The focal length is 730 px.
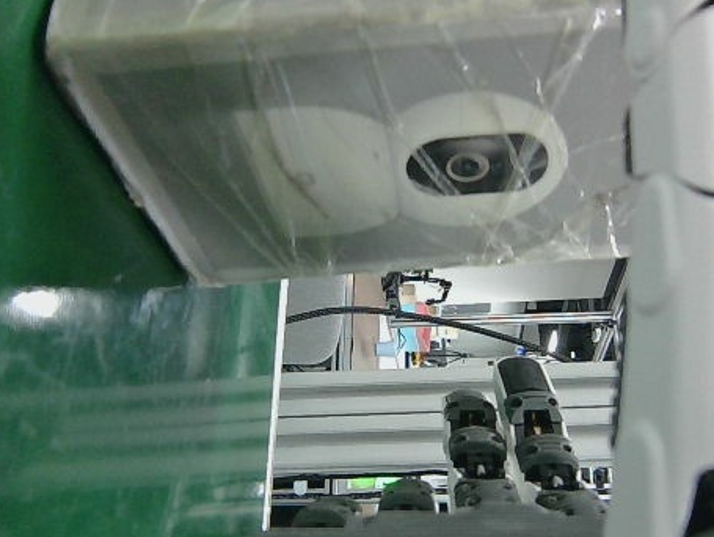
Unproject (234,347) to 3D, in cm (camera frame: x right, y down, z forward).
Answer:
(-4.5, 2.9, 27.2)

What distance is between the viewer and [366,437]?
0.445m

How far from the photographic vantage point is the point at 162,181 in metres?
0.174

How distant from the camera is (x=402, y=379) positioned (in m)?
0.454

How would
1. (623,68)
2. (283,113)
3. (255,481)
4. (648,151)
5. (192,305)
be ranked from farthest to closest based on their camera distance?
(255,481) → (192,305) → (283,113) → (623,68) → (648,151)

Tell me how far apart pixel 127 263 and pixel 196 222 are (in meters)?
0.020

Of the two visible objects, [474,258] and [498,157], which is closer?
[498,157]

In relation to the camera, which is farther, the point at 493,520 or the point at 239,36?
the point at 239,36

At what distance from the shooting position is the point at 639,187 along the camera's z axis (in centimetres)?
7.5

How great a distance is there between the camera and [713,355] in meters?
0.064

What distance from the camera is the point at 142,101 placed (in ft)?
0.495

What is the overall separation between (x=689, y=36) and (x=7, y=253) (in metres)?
0.110

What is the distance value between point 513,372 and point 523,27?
10.4 centimetres

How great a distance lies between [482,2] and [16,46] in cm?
8.1

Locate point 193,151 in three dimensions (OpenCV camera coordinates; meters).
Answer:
(-0.035, -0.025, 0.164)

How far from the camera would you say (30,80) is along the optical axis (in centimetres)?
13.7

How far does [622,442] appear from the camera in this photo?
70 millimetres

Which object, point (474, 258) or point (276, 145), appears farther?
point (474, 258)

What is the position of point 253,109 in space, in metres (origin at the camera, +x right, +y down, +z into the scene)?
(-0.021, -0.032, 0.151)

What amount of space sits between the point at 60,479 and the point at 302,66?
9.4 cm

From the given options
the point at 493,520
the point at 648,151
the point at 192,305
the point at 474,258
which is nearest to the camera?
the point at 648,151

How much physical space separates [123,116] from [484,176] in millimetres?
77

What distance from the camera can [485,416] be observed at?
0.200 m
